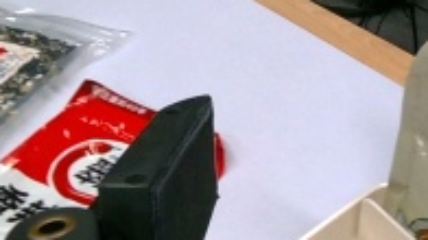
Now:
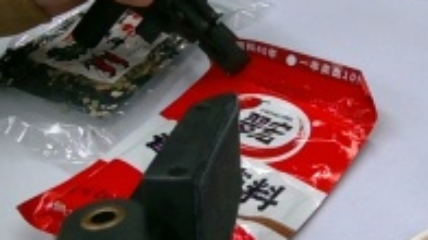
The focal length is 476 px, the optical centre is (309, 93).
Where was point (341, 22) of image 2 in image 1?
[199, 51]
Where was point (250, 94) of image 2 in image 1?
[100, 140]
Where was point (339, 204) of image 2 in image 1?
out of view
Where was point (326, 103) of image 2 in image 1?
hidden
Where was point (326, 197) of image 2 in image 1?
out of view
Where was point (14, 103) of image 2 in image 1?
out of view
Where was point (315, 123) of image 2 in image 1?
hidden
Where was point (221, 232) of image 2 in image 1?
on the gripper
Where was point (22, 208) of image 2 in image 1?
out of view
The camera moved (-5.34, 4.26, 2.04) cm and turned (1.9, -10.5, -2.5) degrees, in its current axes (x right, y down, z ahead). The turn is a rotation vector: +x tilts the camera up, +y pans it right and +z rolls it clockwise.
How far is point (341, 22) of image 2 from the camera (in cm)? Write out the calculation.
In image 1: (199, 51)
Lens distortion: small
Corrected for the turn = (199, 51) rotated by (-1.9, 10.5, 2.5) degrees = (290, 65)
Shift in x = 290 - 341 = -51 px
Pixels from centre = 290 - 309 = -19 px
Depth = (focal length * move right - pixels from centre * move ahead) / shift = (476 * (-5.34) - (-19) * 2.04) / (-51) = (-2541.84 - (-38.76)) / (-51) = -2503.08 / (-51) = 49.1 cm
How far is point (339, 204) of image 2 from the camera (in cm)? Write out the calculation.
In image 1: out of view, so can't triangulate
Depth ~ 30.6 cm
